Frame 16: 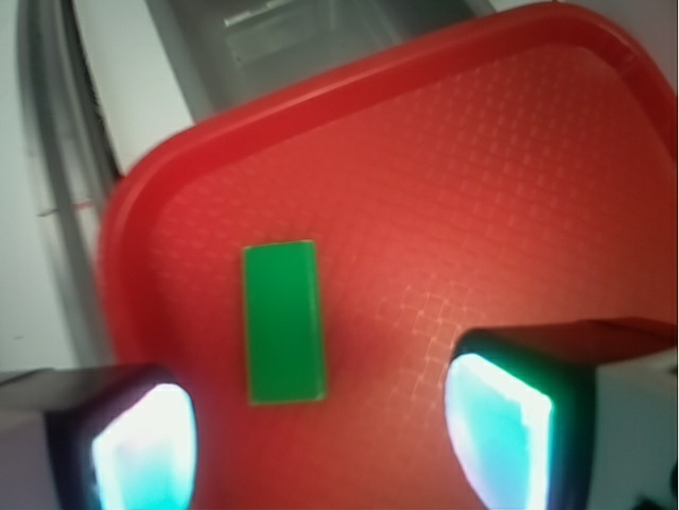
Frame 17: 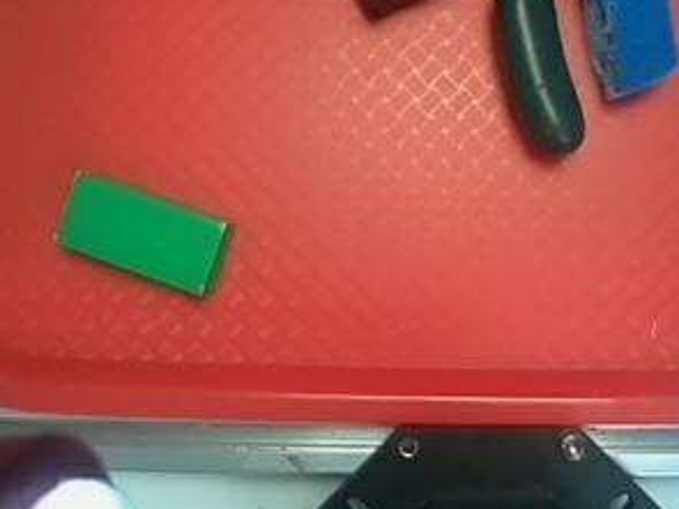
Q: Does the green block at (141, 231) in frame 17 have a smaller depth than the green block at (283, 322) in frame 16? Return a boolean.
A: false
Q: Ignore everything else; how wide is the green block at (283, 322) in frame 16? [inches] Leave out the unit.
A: 1.2
